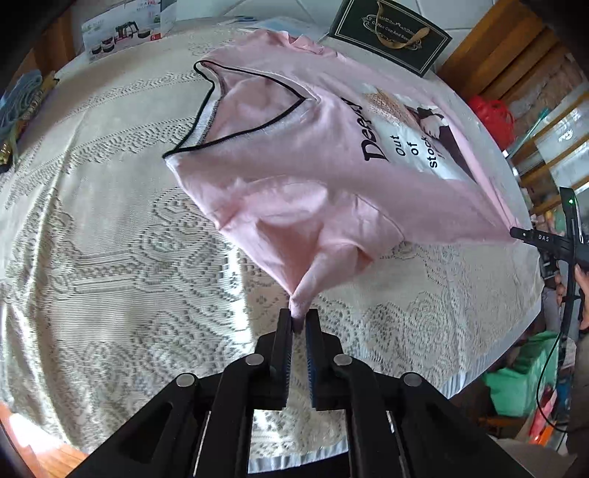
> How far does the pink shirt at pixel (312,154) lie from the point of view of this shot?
Close to 213mm.
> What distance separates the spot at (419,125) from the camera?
Around 297mm.
